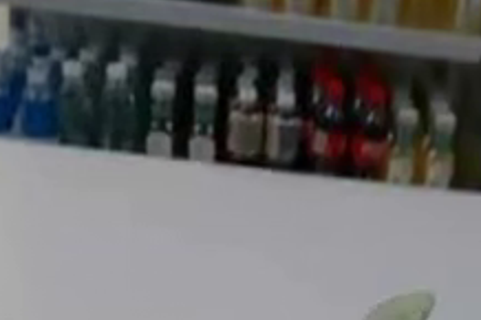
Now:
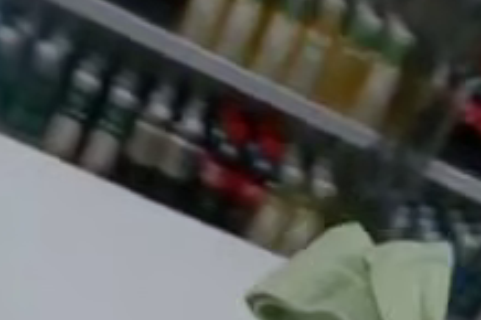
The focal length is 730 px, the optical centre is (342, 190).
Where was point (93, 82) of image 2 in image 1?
[170, 87]
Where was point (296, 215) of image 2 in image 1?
[426, 158]
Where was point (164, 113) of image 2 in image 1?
[252, 96]
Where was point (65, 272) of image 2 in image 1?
[114, 294]
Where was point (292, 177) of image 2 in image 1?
[408, 120]
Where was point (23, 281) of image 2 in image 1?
out of view
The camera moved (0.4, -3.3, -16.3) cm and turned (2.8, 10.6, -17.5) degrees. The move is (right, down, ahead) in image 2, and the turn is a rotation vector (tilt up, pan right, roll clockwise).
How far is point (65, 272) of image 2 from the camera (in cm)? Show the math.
Same point in image 1: (114, 294)
Lens distortion: small
With the camera's turn undone = (114, 294) rotated by (-2.8, -10.6, 17.5) degrees = (-74, 238)
Disparity in x = -74 − 65 = -139 px
Pixels from centre = -74 − 342 = -416 px
Depth = (focal length × move right − pixels from centre × move ahead) / disparity = (730 × 0.4 − (-416) × (-16.3)) / (-139) = (292 − 6780.8) / (-139) = -6488.8 / (-139) = 46.7 cm
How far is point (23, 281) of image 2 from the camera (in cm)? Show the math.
Same point in image 1: out of view, so can't triangulate
Estimated depth ≈ 44.5 cm
